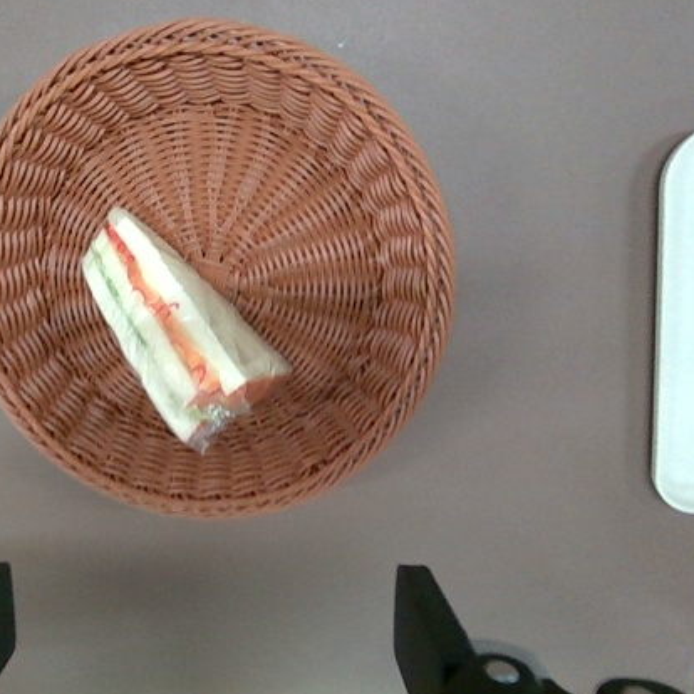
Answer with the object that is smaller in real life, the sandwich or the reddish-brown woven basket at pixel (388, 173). The sandwich
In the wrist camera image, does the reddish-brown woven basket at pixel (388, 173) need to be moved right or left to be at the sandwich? Left
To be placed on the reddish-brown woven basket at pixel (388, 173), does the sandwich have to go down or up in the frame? Up
